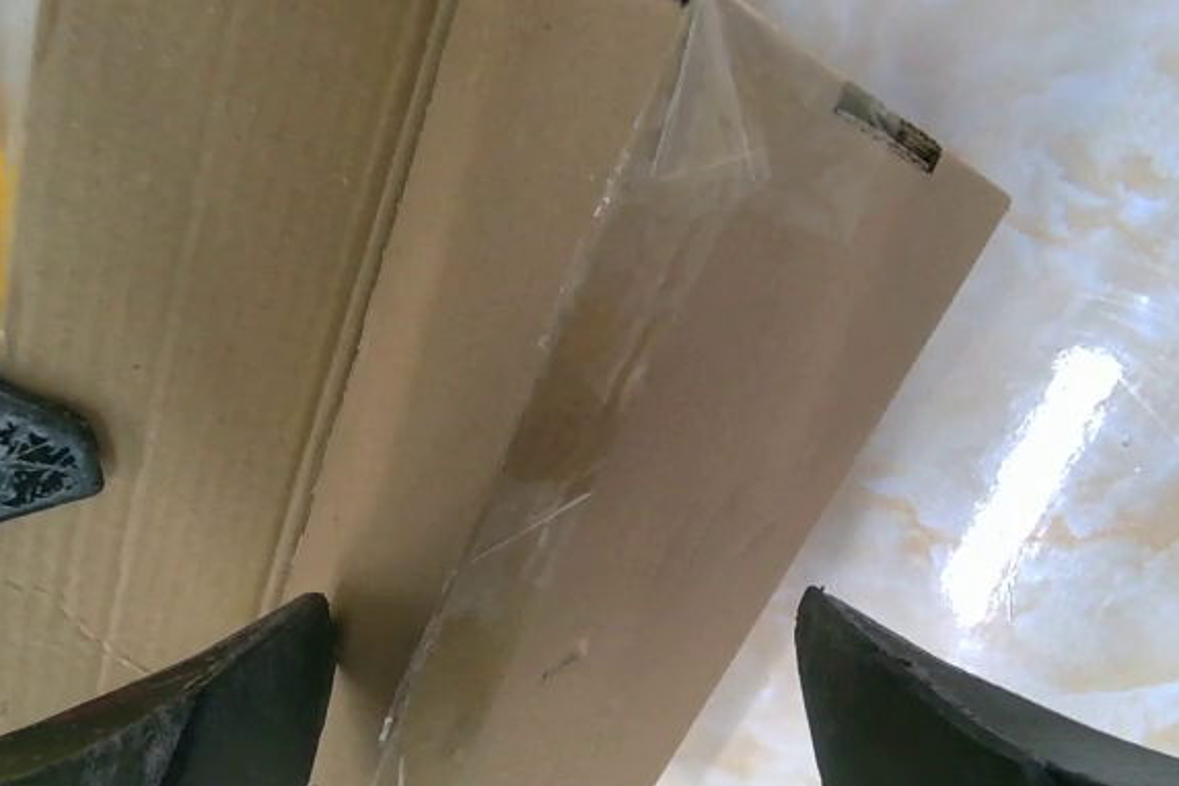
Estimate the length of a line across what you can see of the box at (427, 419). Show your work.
Physical span ≈ 15.4 cm
Edges: (24, 173), (754, 620)
Span in pixels = √((754 - 24)² + (620 - 173)²) = 856 px
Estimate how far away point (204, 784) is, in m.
0.096
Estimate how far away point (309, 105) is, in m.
0.124
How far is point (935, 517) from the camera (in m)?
0.198
